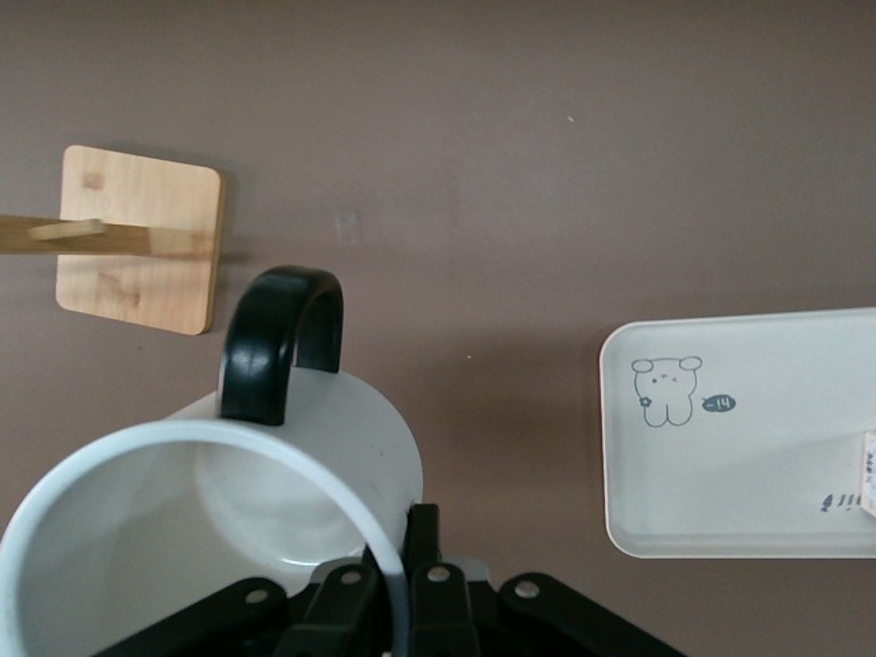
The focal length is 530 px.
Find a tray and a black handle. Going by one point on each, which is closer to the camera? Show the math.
Tray: at (737, 418), depth ~ 46.5 cm
Black handle: at (288, 318), depth ~ 12.6 cm
Comparison: 12.6 < 46.5
Answer: black handle
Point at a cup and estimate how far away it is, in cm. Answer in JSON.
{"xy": [278, 434], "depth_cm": 12.1}
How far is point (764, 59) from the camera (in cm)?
42.5
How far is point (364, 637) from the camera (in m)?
0.103
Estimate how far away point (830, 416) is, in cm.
45.4
